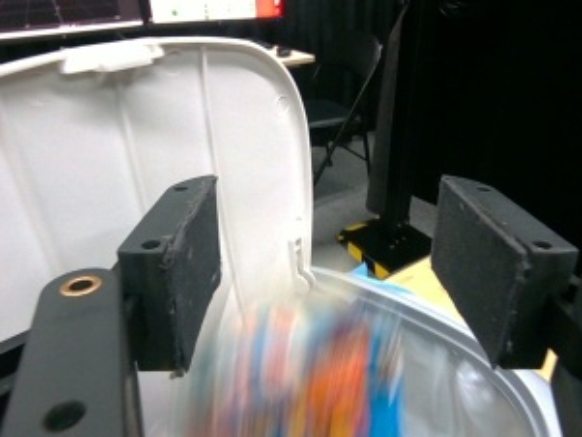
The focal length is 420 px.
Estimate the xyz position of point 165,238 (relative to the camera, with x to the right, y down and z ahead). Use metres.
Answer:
(-0.023, 0.004, 0.079)

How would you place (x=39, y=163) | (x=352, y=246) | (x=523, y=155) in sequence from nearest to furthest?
(x=39, y=163), (x=523, y=155), (x=352, y=246)

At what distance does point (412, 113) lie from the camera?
143.4 centimetres

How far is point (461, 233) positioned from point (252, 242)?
11.1 centimetres

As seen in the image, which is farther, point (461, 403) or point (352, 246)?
point (352, 246)

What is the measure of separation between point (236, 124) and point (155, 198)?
0.043m

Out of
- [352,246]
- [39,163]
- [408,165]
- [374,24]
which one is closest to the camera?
[39,163]

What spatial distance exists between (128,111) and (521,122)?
1276 millimetres

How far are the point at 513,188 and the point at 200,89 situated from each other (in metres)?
1.294

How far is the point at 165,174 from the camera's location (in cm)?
14.7

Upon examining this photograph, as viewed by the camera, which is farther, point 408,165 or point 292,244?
point 408,165

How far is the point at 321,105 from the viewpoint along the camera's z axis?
2126 millimetres

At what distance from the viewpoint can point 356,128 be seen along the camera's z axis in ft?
6.698

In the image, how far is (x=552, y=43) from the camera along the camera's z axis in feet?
3.425

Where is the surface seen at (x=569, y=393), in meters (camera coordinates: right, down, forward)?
(0.047, 0.029, 0.069)

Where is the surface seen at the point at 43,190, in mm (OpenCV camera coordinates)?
(-69, -8, 117)

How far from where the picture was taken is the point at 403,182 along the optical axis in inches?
61.99

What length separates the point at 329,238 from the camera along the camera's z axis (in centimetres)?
185.3

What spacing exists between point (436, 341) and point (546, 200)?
1153mm

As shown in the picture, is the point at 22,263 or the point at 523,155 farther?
the point at 523,155

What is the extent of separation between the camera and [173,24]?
1.773m

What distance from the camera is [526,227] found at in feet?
0.267

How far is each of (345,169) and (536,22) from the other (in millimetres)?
1427
